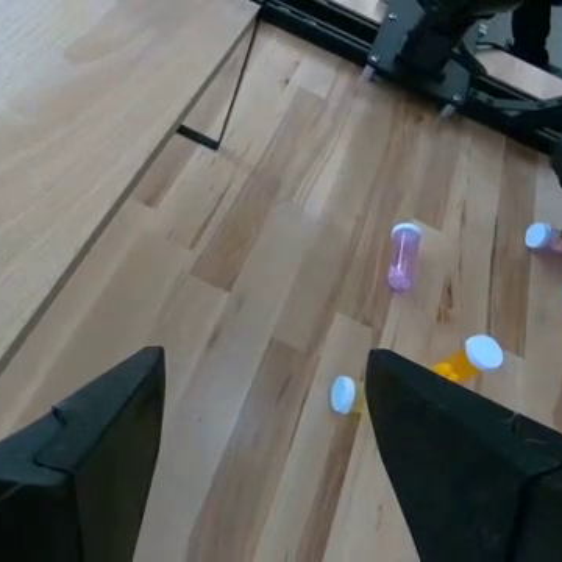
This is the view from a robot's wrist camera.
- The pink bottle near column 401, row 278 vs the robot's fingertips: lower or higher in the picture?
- higher
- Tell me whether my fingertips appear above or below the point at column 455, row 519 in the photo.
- above
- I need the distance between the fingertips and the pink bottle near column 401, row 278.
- 375 mm
